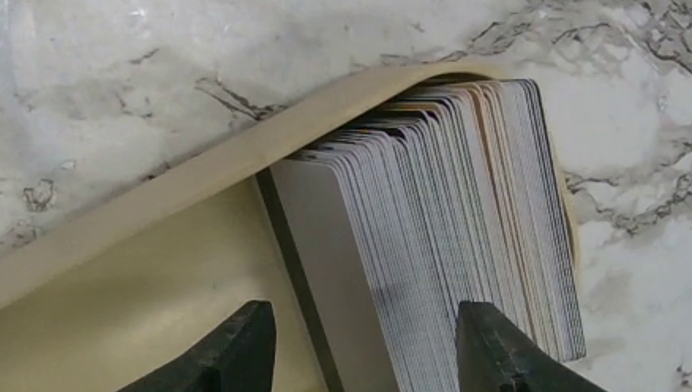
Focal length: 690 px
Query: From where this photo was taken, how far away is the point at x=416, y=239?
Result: roughly 6.4 inches
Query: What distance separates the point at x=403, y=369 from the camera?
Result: roughly 6.6 inches
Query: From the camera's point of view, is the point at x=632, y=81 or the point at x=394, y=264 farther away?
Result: the point at x=632, y=81
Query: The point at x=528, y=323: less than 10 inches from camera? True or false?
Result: true
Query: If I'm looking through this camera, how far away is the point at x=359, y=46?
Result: roughly 8.5 inches
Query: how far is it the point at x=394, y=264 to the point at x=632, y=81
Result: roughly 6.6 inches
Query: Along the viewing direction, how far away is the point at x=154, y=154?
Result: roughly 7.6 inches
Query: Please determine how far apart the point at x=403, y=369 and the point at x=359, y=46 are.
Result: roughly 4.0 inches
